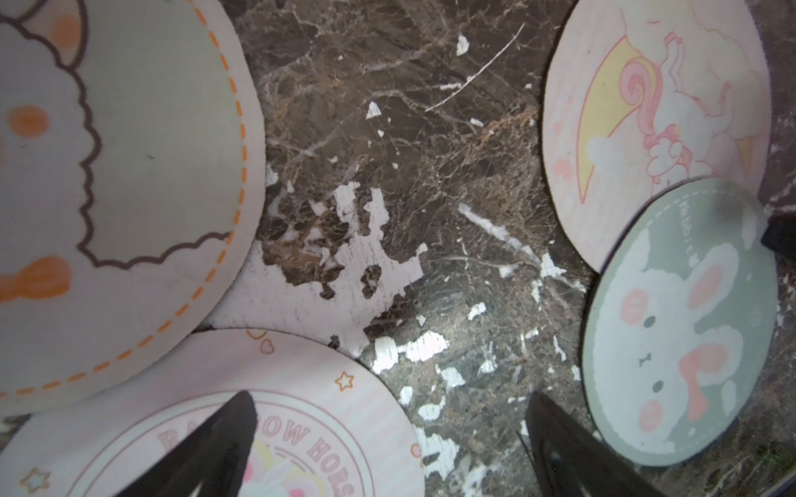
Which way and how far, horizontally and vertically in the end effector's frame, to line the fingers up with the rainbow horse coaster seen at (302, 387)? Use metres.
left 0.040 metres and down 0.020 metres

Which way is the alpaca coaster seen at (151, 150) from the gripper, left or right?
left

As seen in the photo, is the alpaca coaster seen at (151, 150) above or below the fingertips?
above

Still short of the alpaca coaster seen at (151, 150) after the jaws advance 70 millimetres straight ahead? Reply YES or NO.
NO

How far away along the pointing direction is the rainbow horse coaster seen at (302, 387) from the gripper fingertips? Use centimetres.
2.2 centimetres

